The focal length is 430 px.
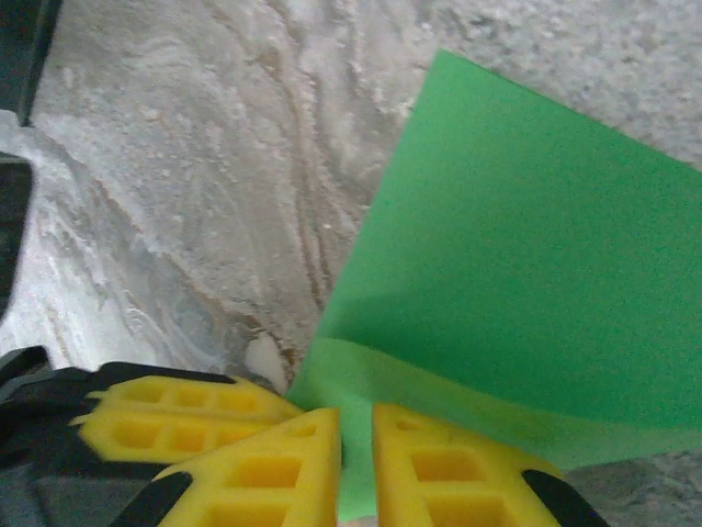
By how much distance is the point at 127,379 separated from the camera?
12.0 centimetres

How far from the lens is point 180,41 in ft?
0.475

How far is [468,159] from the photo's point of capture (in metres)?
0.083

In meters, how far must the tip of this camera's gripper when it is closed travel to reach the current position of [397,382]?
0.014

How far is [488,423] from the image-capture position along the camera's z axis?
86 mm

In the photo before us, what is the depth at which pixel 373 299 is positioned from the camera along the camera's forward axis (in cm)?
10.3

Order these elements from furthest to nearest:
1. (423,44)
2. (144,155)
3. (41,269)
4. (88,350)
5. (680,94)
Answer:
(41,269) > (88,350) > (144,155) > (423,44) > (680,94)

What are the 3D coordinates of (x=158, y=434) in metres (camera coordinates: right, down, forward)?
(-0.046, 0.040, 0.101)

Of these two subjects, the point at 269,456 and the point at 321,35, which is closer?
the point at 269,456

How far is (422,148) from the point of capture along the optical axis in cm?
9.1

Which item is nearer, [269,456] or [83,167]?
[269,456]

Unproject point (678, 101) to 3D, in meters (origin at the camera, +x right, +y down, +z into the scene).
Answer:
(0.050, -0.025, 0.065)

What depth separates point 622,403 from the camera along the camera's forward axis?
0.236ft

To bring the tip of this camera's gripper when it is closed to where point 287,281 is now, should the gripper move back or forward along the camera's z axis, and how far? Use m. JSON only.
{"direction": "forward", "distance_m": 0.034}

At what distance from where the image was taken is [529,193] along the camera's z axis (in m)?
0.076

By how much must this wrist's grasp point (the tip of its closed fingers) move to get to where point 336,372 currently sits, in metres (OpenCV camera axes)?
(-0.005, -0.007, 0.019)

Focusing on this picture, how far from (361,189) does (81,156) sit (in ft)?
0.581

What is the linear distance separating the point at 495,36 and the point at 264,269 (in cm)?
8.8

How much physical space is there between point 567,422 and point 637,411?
0.012 metres

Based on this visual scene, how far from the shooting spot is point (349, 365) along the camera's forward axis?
0.108 meters

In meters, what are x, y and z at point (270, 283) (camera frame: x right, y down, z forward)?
(-0.025, 0.006, 0.133)

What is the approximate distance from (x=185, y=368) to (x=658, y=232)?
0.166 meters

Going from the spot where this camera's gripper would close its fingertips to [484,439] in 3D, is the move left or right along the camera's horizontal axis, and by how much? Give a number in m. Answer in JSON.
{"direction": "right", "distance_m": 0.022}

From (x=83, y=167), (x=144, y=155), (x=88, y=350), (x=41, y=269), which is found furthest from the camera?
(x=41, y=269)

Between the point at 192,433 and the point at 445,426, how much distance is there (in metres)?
0.063

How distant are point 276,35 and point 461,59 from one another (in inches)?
2.25

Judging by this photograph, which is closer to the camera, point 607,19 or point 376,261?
point 607,19
